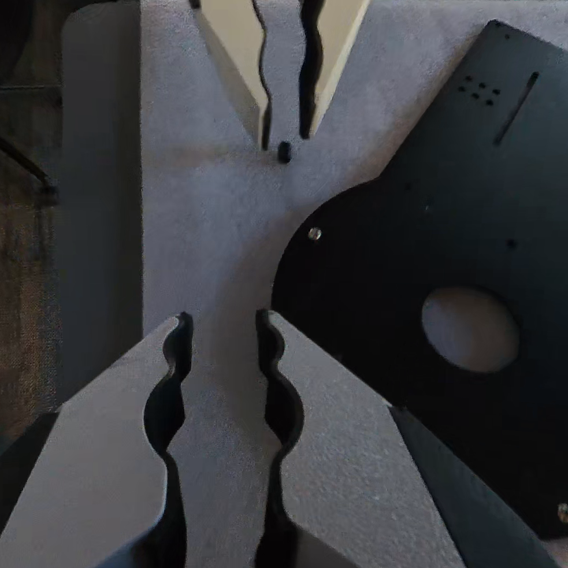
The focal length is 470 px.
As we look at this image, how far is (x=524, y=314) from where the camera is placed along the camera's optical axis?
0.202 metres

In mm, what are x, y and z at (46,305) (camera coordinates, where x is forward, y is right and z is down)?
(1298, -702, 71)

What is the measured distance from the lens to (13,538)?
60 millimetres

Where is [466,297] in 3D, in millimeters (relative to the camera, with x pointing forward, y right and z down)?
(206, 74, 9)

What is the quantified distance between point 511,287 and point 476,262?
0.057 ft

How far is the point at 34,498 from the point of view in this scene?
0.067 meters

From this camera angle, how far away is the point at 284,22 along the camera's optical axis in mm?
292

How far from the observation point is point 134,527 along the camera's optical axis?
0.208 ft

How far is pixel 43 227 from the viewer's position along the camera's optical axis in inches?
56.62

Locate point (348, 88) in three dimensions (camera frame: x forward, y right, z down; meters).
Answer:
(0.271, 0.031, -0.098)

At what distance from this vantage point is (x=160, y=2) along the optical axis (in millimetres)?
286

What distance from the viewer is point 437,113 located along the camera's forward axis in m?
0.263

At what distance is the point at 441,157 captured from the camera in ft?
0.806
